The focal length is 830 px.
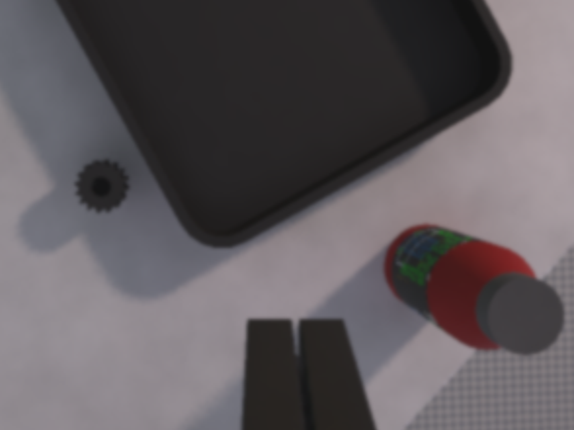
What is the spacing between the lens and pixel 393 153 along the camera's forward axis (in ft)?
1.377

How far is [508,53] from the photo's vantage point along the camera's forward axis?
16.66 inches

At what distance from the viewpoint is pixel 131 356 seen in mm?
440

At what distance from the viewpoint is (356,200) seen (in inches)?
17.68

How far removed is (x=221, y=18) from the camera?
1.403ft

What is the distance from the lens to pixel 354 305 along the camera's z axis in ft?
1.490

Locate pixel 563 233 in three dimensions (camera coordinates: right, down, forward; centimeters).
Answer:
(14.8, 0.9, 46.6)

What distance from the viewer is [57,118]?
42.3 centimetres

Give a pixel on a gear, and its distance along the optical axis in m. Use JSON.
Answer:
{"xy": [100, 198], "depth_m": 0.407}

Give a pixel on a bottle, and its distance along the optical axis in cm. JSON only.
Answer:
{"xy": [473, 290], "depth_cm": 34.9}

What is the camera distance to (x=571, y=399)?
4.162ft
